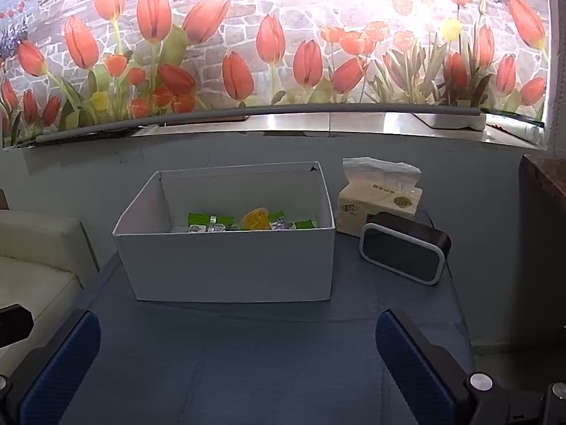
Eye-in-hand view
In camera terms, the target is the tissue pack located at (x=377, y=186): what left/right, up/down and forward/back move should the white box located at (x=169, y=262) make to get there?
right 32.5 cm; up 11.0 cm; forward 8.9 cm
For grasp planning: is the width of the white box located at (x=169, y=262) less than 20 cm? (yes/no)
no
